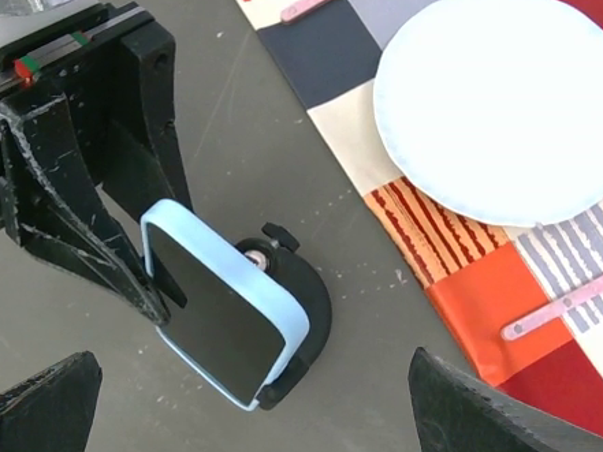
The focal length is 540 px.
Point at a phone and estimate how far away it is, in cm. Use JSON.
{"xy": [238, 327], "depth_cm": 21.0}
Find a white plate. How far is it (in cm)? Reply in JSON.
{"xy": [506, 94], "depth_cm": 44.6}
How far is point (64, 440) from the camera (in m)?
0.12
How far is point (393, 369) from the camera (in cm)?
42.6
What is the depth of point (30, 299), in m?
0.45
